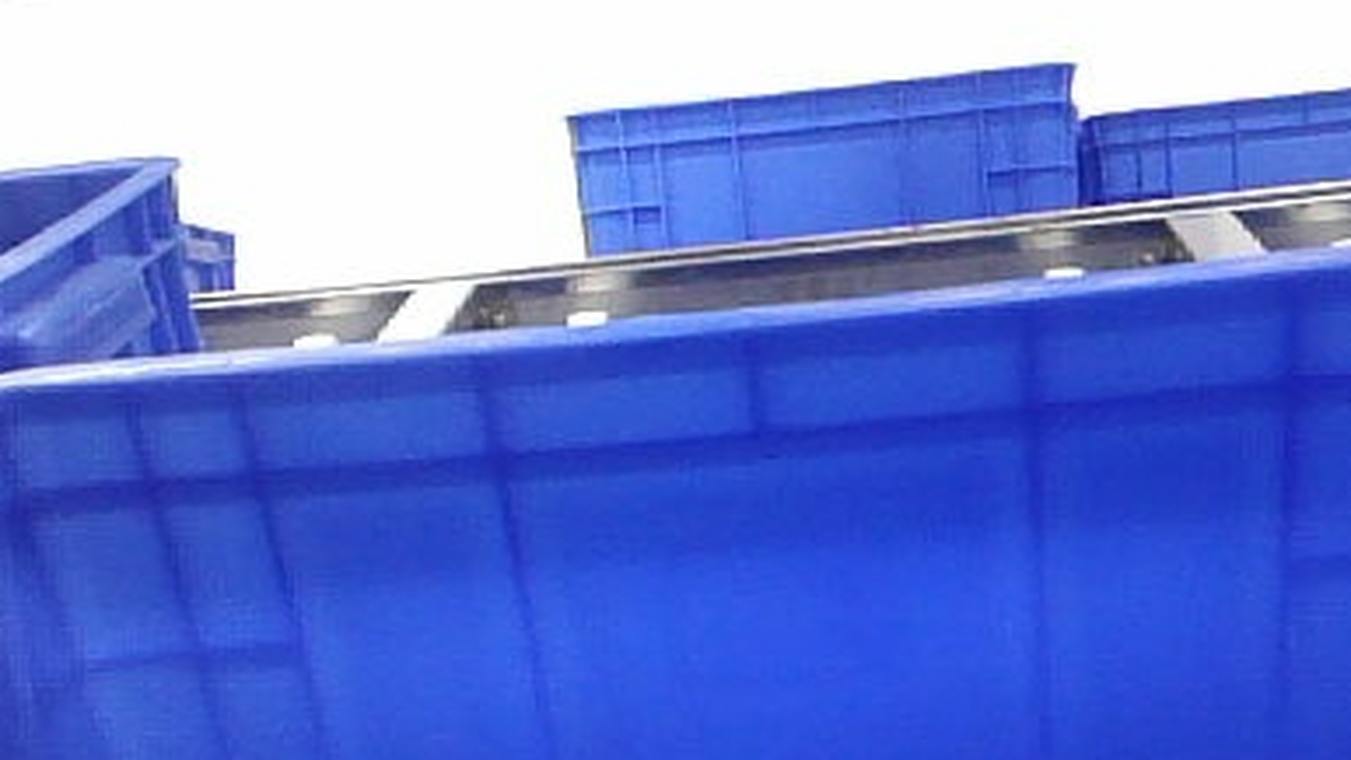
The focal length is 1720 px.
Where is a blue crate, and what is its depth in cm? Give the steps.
Location: (974, 145)
Edge pixels: (579, 187), (1077, 134)
Size in pixels = sqrt((1077 - 579)**2 + (187 - 134)**2) = 501 px
Real size ~ 43.1 cm
Depth = focal length * real size / size in pixels = 1720 * 43.1 / 501 = 148.0 cm
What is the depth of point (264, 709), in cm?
48.4
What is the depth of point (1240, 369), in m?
0.43
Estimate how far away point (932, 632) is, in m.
0.47
